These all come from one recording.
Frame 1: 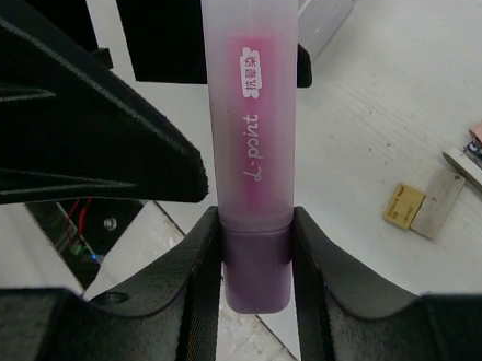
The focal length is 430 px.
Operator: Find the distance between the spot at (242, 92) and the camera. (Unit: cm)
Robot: 10.5
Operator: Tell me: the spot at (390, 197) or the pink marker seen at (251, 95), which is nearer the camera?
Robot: pink marker seen at (251, 95)
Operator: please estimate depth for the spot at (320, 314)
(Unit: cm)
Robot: 7.3
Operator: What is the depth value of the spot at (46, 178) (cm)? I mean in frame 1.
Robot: 10.1
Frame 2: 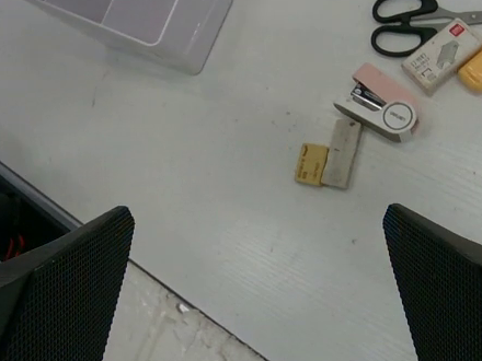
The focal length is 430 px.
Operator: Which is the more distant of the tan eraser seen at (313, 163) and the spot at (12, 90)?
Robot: spot at (12, 90)
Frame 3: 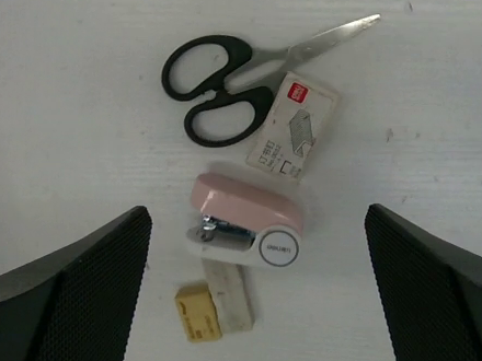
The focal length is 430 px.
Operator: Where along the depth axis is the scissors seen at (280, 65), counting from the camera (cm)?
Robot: 22.2
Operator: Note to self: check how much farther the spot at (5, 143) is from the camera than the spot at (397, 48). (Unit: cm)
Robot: 4.9
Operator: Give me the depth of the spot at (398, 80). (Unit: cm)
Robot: 21.8
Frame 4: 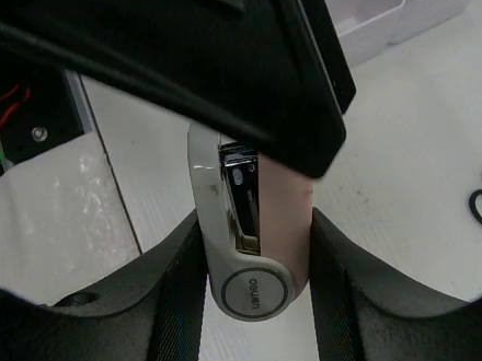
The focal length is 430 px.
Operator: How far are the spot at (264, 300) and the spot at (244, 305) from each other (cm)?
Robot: 0.7
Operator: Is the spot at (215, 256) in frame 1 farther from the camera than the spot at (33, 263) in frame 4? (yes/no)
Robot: no
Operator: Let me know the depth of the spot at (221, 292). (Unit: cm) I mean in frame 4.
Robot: 13.6
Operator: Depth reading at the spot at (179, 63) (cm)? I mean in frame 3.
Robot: 23.1
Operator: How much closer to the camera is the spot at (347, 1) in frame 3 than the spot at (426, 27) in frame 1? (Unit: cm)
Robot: 15.2
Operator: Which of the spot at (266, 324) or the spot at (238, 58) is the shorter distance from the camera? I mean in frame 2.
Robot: spot at (266, 324)
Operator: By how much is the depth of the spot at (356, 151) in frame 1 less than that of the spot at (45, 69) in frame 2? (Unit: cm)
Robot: 15.5
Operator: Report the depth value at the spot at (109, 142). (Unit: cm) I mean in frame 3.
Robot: 25.2
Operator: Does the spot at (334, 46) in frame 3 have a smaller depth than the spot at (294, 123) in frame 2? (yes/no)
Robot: yes
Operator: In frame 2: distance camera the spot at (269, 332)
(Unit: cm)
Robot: 34.8
